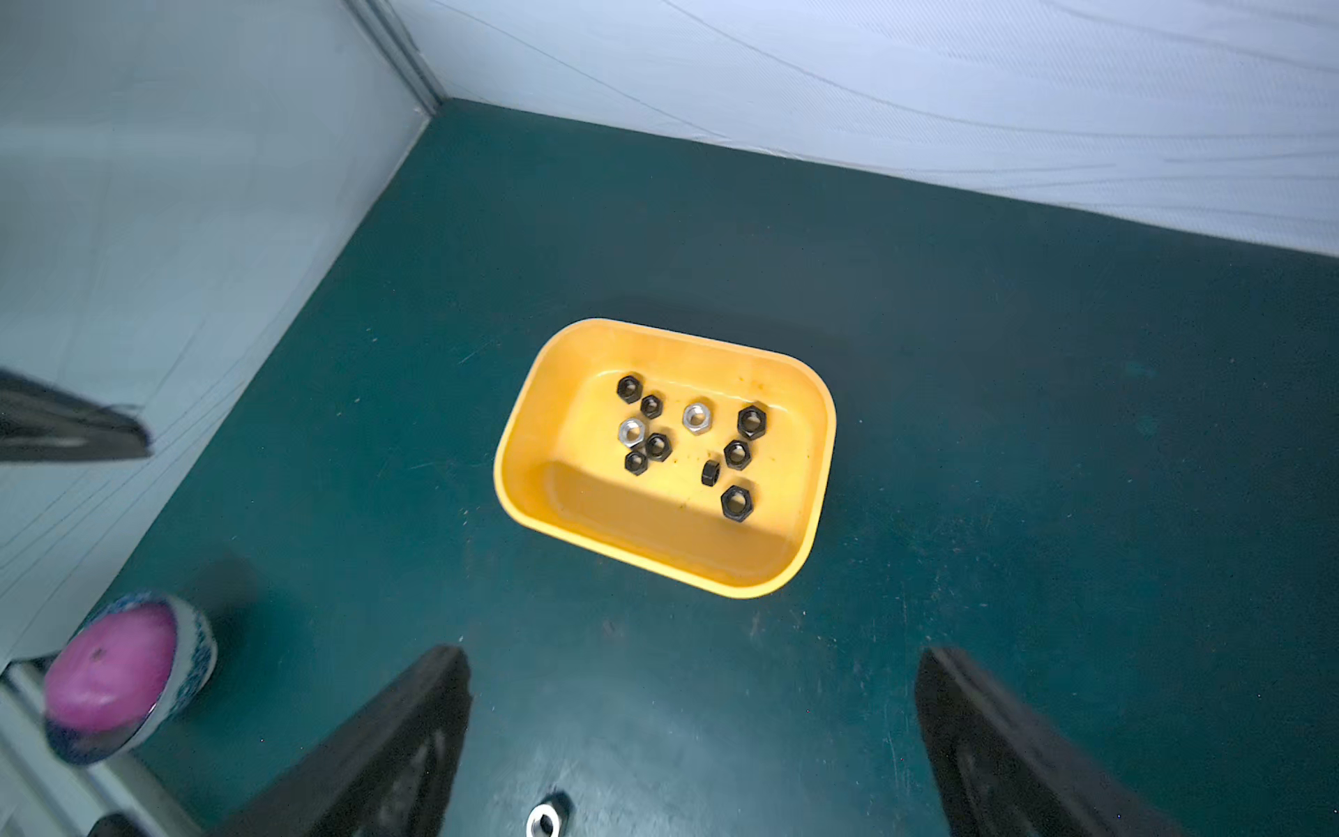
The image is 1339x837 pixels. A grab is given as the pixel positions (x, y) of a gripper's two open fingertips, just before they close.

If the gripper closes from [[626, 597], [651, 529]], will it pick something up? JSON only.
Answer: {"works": true}

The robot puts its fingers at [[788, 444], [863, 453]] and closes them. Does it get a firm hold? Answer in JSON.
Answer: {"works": true}

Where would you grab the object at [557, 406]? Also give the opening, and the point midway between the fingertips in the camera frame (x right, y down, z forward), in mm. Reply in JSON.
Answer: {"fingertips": [[628, 580], [647, 518]], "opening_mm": 45, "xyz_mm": [-35, 100, 359]}

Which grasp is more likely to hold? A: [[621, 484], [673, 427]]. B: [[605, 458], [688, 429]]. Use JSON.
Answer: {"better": "A", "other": "blocked"}

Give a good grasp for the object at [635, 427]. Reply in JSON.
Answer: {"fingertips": [[617, 463], [677, 437]]}

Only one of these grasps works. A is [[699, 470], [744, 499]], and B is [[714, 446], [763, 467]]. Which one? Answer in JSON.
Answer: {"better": "B", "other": "misses"}

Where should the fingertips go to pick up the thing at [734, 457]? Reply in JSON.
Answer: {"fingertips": [[716, 444], [760, 472]]}

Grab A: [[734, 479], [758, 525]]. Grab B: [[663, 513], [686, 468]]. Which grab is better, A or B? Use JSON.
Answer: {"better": "A", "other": "misses"}

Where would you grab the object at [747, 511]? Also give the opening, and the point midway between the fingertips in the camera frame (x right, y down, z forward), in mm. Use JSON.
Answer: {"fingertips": [[710, 516], [763, 497]], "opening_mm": 46, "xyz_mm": [43, 74, 383]}

